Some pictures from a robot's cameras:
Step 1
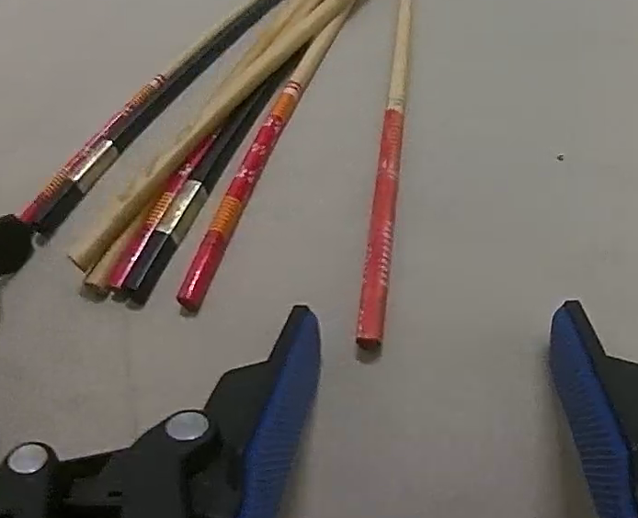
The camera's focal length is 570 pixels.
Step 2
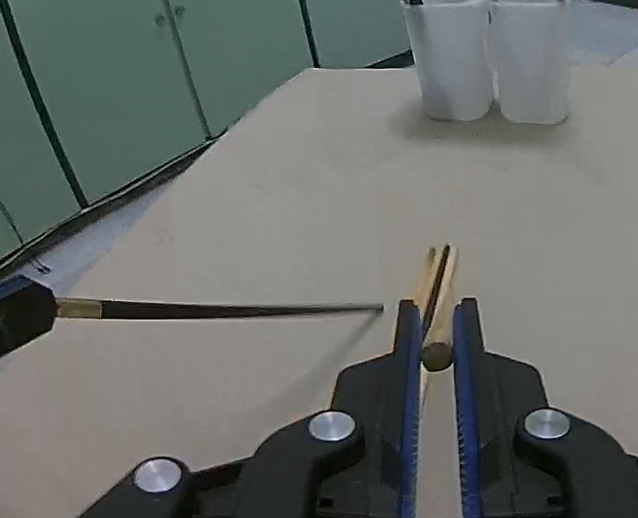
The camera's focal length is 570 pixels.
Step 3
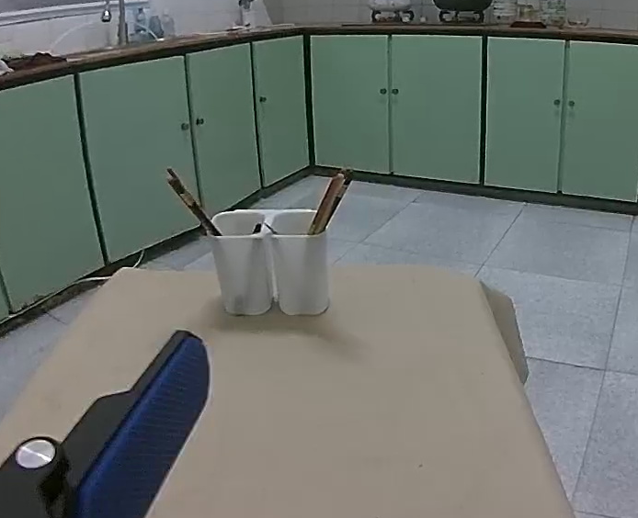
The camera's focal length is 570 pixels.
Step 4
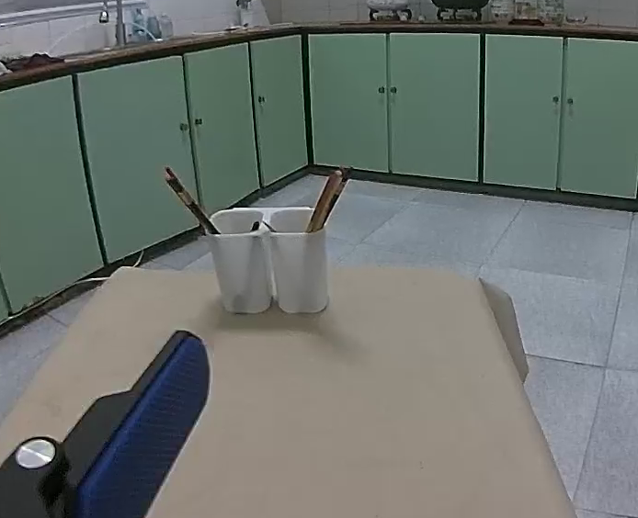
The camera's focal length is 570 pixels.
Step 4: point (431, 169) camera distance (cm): 265
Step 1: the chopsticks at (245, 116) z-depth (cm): 19
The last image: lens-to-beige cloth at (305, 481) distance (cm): 49
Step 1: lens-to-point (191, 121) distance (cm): 20
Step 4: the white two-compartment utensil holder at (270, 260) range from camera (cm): 72
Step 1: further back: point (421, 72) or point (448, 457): point (421, 72)
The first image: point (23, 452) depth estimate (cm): 8
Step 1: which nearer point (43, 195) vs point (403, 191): point (403, 191)
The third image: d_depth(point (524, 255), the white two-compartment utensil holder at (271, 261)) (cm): 125
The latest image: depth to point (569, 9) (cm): 243
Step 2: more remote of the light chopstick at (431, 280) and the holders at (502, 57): holders
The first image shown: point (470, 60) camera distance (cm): 19
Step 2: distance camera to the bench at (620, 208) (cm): 37
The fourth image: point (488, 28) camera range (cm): 221
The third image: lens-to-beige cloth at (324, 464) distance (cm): 51
